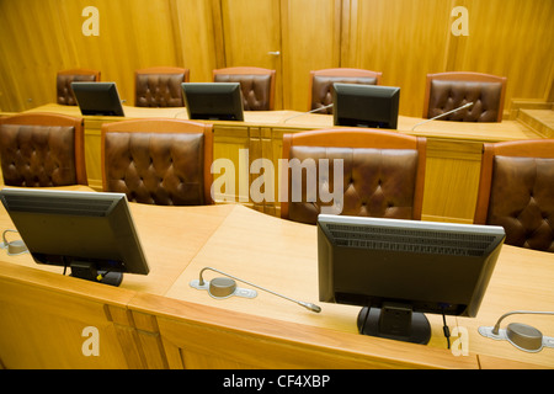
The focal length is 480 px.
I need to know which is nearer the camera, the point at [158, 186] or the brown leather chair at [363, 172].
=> the brown leather chair at [363, 172]
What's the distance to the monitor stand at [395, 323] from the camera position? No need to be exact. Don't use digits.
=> one hundred thirteen centimetres
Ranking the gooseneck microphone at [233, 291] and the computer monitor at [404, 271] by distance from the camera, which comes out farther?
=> the gooseneck microphone
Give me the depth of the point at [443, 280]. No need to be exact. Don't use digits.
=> one hundred five centimetres
